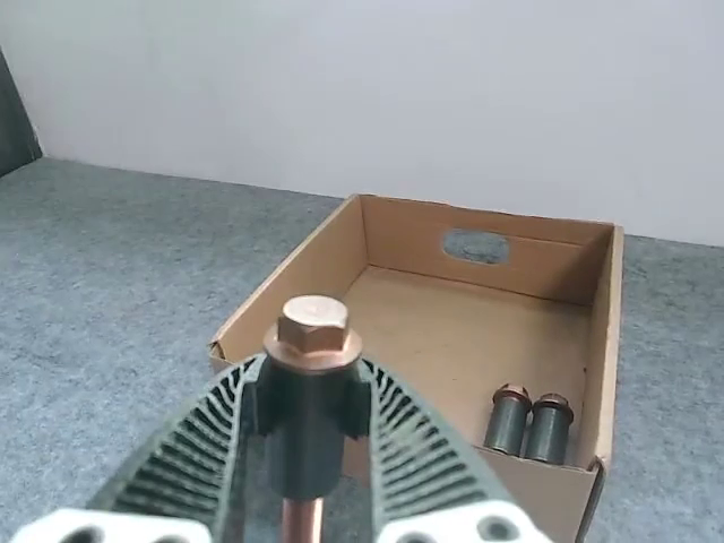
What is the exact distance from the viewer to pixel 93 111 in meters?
0.593

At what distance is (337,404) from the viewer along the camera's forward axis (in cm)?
11.3

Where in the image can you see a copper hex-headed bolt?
(313, 328)

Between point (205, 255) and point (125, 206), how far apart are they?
16.8cm

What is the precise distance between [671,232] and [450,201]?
0.185 m

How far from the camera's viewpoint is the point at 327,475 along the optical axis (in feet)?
0.399

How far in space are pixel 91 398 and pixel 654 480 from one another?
332 millimetres

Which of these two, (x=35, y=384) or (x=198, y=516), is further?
(x=35, y=384)

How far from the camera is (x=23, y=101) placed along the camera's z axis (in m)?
0.624

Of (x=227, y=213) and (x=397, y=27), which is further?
(x=227, y=213)

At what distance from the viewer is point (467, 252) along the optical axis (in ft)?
1.401

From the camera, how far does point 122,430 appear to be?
0.309m

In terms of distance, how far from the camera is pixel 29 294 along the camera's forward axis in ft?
1.416

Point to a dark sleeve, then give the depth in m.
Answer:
(303, 430), 0.114 m

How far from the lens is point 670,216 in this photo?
1.363ft

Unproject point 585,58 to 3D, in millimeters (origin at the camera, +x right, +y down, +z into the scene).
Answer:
(159, -157, 377)

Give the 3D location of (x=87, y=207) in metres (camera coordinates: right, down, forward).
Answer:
(-0.315, -0.072, 0.572)

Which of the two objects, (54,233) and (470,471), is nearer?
(470,471)

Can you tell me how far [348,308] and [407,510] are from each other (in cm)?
29.5
